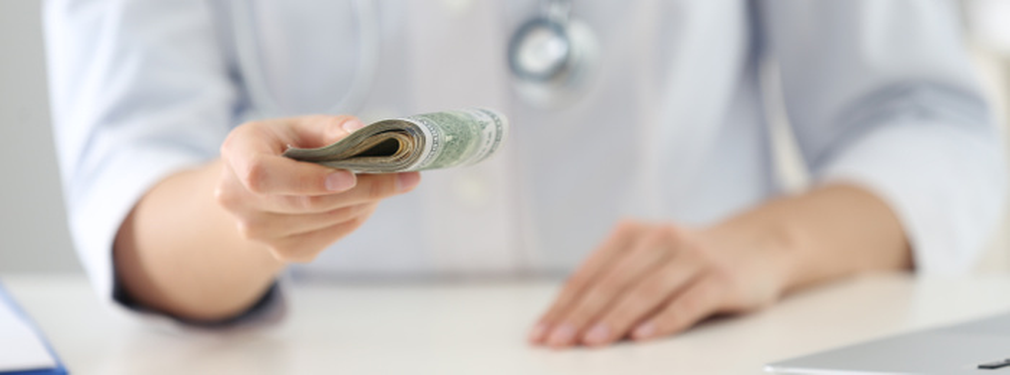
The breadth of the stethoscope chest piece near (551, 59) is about 2.0 inches.
